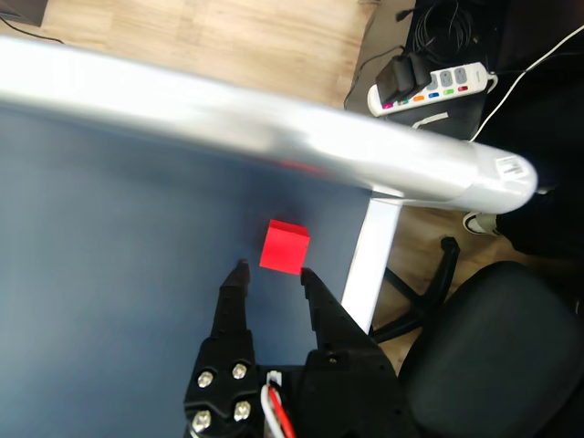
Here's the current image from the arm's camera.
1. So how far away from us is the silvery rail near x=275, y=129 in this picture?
Around 6.3 cm
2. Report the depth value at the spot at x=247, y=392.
Around 7.1 cm
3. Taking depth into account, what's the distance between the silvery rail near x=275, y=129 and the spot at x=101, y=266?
Around 17.1 cm
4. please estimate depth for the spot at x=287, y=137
Around 6.4 cm
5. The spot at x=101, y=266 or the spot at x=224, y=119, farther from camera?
The spot at x=101, y=266
